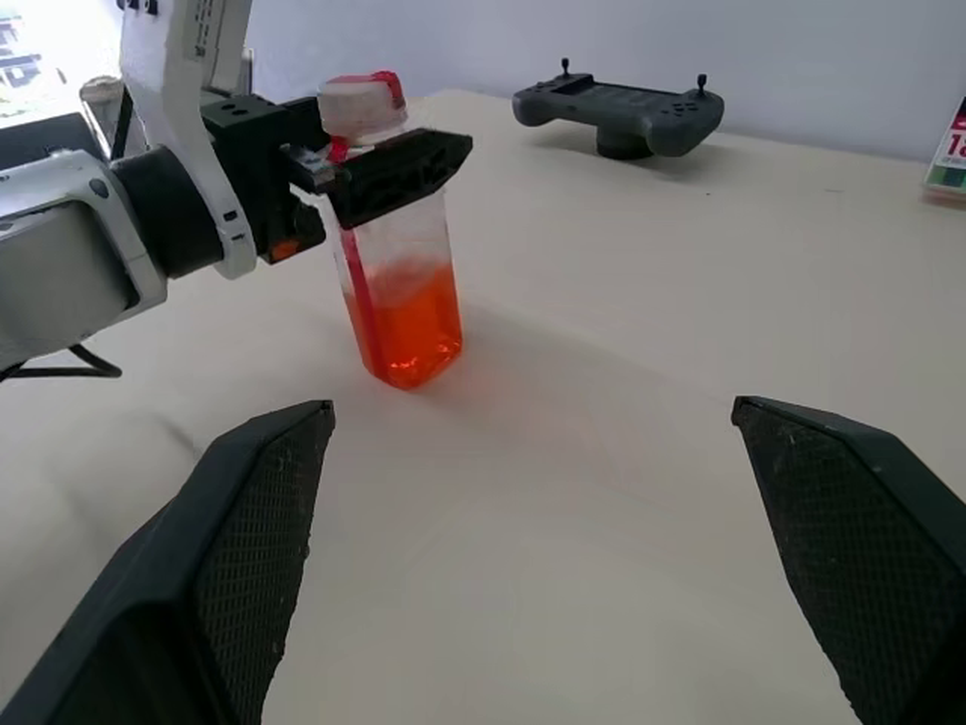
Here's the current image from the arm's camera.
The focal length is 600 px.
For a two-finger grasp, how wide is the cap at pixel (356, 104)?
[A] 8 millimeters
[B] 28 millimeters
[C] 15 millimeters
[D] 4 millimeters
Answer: [B] 28 millimeters
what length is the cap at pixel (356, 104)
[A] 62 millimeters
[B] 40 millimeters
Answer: [B] 40 millimeters
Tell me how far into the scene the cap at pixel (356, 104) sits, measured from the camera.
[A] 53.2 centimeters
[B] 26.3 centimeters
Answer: [B] 26.3 centimeters
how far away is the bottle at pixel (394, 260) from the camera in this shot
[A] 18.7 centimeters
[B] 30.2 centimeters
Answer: [B] 30.2 centimeters
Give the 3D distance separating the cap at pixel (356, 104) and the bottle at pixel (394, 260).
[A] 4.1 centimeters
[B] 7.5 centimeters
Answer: [B] 7.5 centimeters
